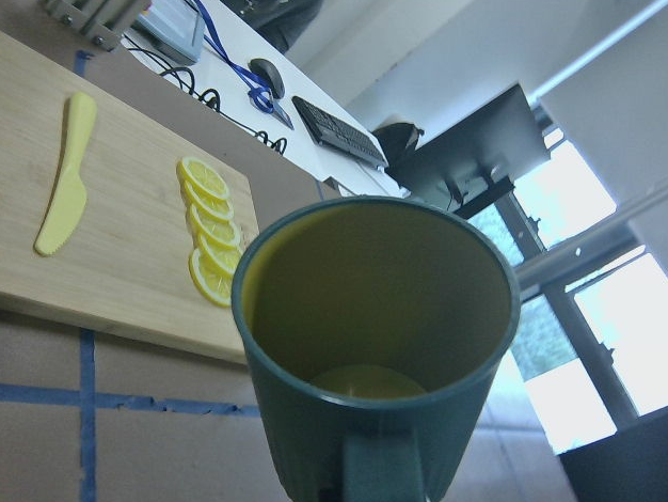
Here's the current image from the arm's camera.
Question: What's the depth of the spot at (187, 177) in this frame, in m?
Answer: 0.481

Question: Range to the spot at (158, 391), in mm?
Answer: 352

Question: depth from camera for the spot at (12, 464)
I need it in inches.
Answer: 10.0

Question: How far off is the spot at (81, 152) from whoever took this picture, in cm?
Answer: 38.4

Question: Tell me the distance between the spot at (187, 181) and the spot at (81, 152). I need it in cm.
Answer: 11.0

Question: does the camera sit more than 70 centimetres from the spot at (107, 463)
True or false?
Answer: false

